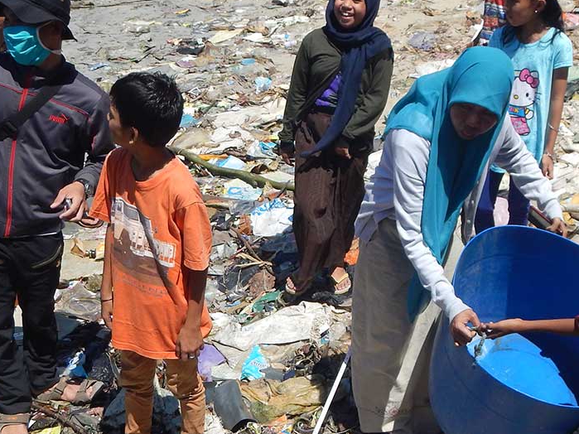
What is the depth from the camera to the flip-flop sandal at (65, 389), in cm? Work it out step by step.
Edges: (34, 400), (103, 383)
Real span across the line of sight: about 34.5 cm
Span in pixels = sqrt((103 - 34)^2 + (400 - 383)^2) = 71 px
Focal length: about 710 px
Distance from the camera = focal length * real span / span in pixels = 710 * 34.5 / 71 = 345.0 cm
